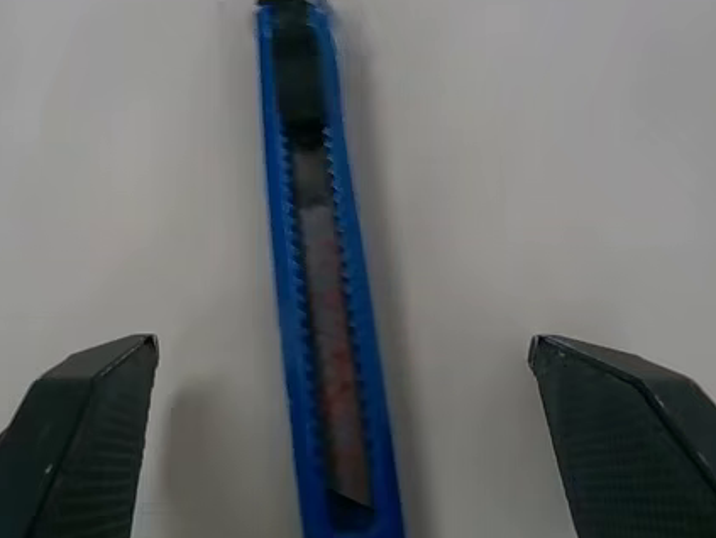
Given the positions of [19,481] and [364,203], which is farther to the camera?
[364,203]

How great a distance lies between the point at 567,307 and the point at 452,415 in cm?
2.6

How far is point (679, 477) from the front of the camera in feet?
0.22

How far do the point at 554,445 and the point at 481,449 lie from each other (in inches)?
0.45

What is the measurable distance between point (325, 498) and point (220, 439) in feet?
0.06

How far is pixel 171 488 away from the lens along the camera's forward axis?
0.10 m

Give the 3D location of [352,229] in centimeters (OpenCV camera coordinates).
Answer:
(-0.1, -0.7, 11.6)

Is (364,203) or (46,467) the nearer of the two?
(46,467)

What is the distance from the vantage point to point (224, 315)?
111 millimetres

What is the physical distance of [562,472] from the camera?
91mm

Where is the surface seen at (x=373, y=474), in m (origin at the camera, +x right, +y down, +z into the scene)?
(0.002, 0.031, 0.099)

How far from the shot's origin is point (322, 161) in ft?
0.40

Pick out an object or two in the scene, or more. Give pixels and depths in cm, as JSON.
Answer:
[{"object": "blue cutter", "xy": [329, 288], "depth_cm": 11.2}]

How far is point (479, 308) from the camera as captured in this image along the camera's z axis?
10.9 centimetres

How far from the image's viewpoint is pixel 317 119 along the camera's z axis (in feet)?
0.40

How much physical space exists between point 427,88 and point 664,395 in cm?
7.4

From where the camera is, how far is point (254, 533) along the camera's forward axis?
97 millimetres

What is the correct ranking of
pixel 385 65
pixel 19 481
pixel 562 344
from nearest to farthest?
pixel 19 481, pixel 562 344, pixel 385 65
